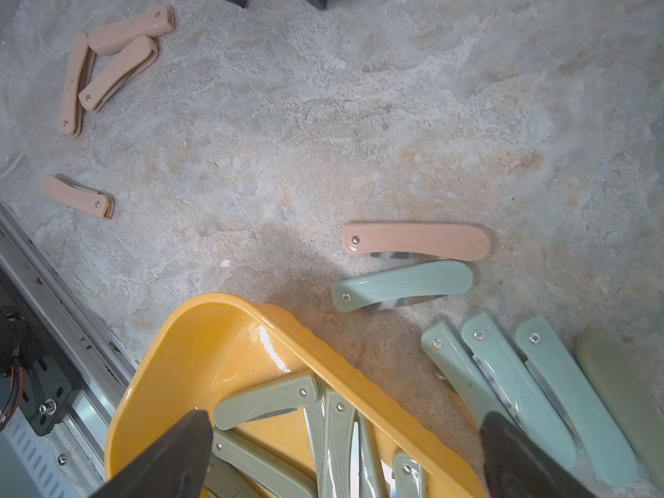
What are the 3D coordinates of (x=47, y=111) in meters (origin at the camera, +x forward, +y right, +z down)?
(0.345, -0.330, -0.149)

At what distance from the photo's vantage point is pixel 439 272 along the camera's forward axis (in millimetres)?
187

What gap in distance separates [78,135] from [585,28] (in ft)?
1.523

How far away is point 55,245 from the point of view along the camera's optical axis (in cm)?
32.5

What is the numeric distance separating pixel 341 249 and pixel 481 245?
0.099 m

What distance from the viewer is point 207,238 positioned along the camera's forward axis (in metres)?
0.262

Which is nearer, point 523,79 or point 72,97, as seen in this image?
point 523,79

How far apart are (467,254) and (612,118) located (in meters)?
0.117

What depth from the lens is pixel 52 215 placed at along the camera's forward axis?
0.330 metres

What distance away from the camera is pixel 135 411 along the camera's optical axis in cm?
19.2

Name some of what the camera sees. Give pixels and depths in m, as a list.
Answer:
- teal knife (400, 287): 0.195 m
- peach knife (416, 241): 0.194 m

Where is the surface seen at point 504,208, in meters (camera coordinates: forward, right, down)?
(0.186, 0.117, -0.025)

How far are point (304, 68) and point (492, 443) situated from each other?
0.869 feet

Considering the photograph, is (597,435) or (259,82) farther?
(259,82)

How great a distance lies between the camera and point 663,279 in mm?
156

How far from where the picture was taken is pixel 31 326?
1.012 ft

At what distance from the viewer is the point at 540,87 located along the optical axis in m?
0.186

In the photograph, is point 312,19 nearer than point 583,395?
No
